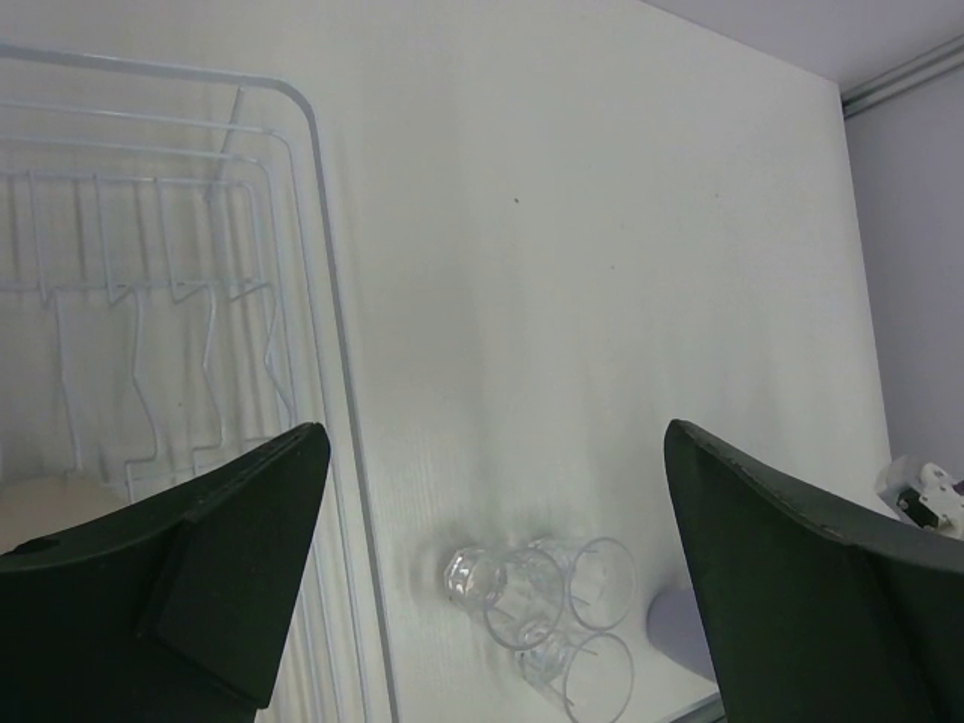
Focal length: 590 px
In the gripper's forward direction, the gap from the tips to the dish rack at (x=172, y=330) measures 16.0 centimetres.
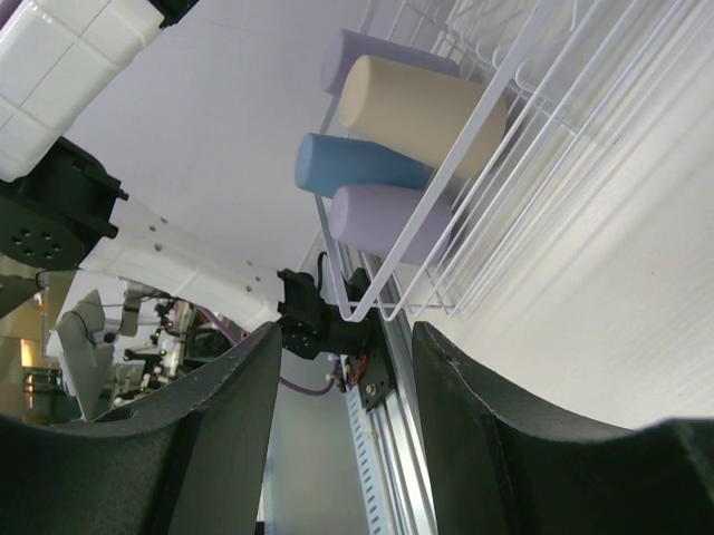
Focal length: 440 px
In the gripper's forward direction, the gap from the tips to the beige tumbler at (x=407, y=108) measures 26.7 centimetres.
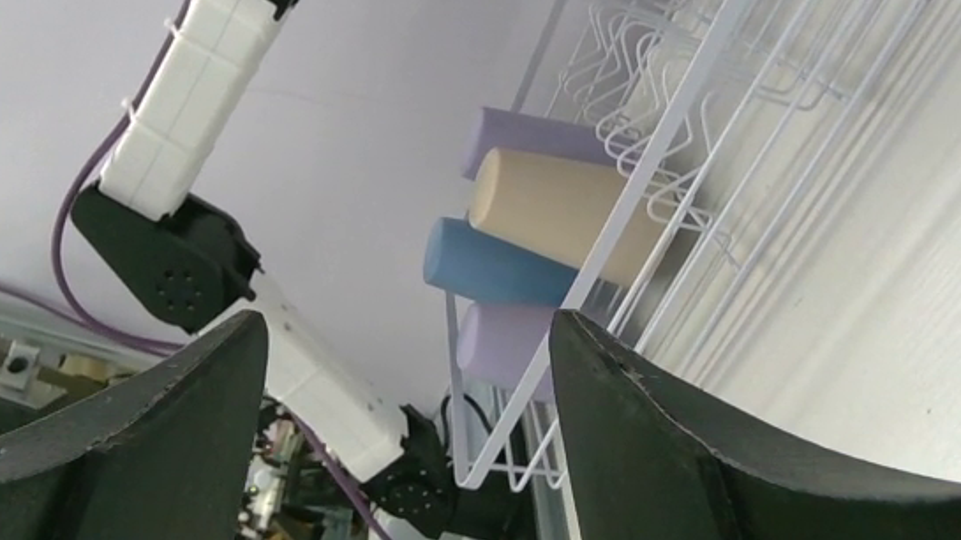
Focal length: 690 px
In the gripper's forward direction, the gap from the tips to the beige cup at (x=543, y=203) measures 23.6 centimetres.
